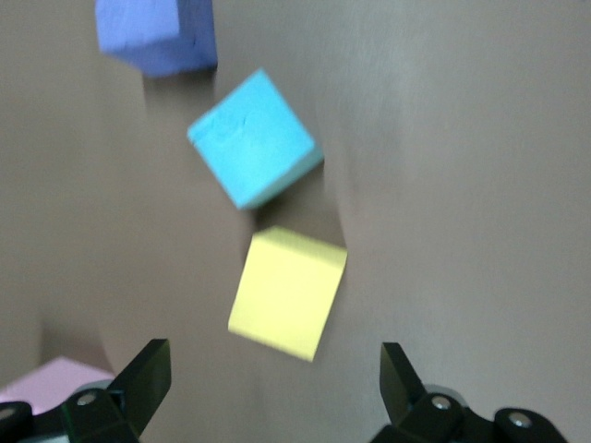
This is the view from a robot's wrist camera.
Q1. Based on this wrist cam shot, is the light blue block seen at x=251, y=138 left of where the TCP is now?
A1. Yes

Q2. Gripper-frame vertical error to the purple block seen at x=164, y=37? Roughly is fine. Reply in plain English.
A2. The gripper's vertical error to the purple block seen at x=164, y=37, expressed in its own frame, is 18 centimetres up.

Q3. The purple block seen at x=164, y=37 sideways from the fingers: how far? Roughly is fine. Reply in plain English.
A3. Best guess: 7 centimetres to the left.

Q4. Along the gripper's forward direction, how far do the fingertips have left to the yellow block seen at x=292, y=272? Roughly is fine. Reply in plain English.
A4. Roughly 6 centimetres ahead of the tips.

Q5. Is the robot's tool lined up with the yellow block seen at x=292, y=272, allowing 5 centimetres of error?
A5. Yes

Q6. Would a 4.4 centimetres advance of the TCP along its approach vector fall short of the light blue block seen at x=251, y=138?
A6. Yes

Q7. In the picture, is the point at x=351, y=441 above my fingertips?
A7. No.

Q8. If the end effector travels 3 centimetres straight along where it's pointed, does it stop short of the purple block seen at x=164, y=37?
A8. Yes

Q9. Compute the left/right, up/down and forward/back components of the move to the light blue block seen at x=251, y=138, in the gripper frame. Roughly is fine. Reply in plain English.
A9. Move 2 centimetres to the left, 11 centimetres up and 7 centimetres forward.

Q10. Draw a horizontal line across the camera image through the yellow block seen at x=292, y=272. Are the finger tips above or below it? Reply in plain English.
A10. In the camera image, the finger tips are below the yellow block seen at x=292, y=272.

